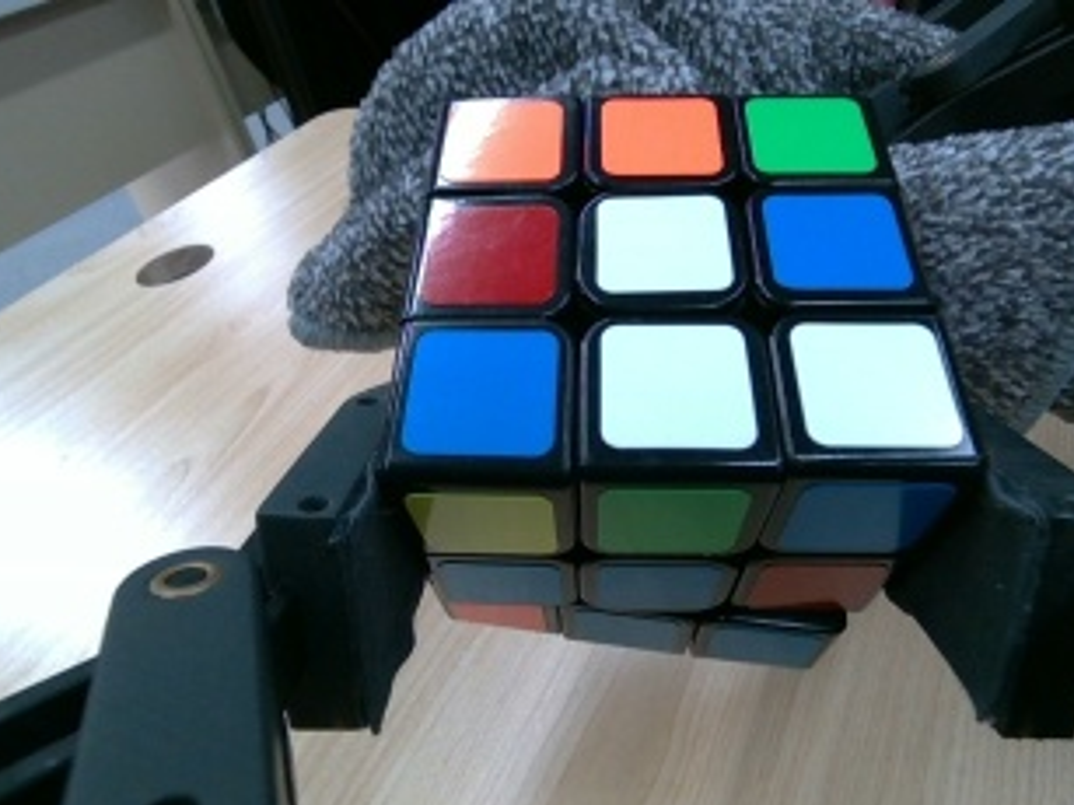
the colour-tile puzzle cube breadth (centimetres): 6.1
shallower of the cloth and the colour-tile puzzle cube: colour-tile puzzle cube
